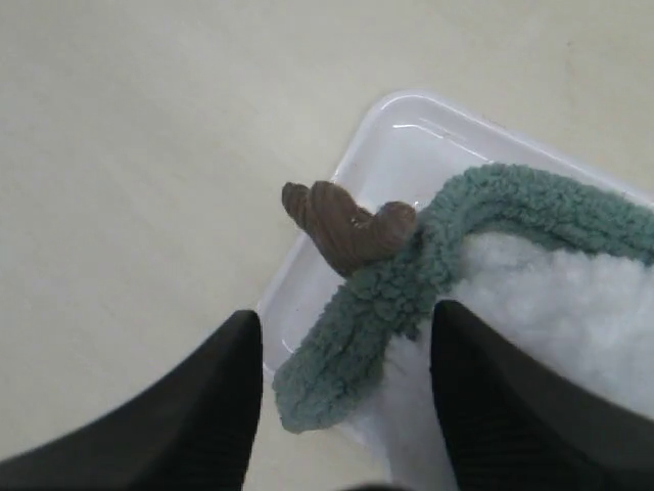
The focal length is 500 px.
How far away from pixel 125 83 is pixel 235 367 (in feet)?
1.028

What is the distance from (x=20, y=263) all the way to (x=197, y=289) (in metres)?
0.133

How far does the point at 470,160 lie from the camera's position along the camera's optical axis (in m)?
0.298

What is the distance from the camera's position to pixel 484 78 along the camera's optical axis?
0.303m

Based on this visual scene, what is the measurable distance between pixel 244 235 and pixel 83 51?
0.183 metres

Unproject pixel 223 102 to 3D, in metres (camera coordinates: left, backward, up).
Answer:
(0.069, -0.337, 0.082)

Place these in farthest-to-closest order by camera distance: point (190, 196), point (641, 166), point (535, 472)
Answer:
1. point (190, 196)
2. point (641, 166)
3. point (535, 472)

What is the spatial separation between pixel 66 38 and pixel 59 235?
14.4cm

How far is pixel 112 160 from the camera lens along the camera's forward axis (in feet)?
1.143

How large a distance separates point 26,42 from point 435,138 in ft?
1.008

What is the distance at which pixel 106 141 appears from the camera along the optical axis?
0.351 metres

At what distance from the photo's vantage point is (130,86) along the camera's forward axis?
35.2 cm

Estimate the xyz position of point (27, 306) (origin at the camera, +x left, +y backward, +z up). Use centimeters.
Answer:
(20.4, -34.8, -5.5)

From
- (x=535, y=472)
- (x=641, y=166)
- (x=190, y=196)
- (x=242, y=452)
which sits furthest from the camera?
(x=190, y=196)

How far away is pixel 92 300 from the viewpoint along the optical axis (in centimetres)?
33.8

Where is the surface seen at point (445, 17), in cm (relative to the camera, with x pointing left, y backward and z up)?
(-7.4, -31.4, 12.8)

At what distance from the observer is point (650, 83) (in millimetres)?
286

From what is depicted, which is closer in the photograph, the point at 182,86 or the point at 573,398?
the point at 573,398

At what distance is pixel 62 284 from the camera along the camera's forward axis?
344 mm

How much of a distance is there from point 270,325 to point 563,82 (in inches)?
8.90

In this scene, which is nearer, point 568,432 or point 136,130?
point 568,432

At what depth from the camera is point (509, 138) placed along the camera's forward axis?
291mm

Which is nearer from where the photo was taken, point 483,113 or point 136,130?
point 483,113
